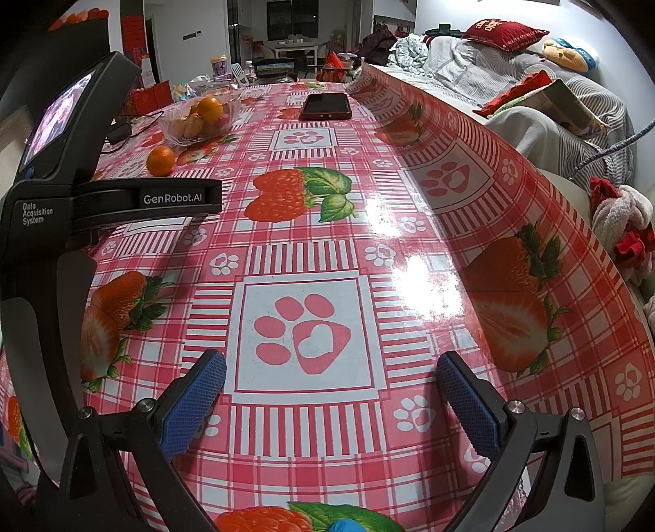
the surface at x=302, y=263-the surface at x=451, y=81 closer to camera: The surface at x=302, y=263
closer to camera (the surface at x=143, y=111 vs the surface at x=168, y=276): The surface at x=168, y=276
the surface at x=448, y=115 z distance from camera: 7.2 in
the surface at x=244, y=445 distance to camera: 3.4 in
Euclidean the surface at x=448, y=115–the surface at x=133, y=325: 11.9 in
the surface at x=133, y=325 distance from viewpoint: 4.6 in
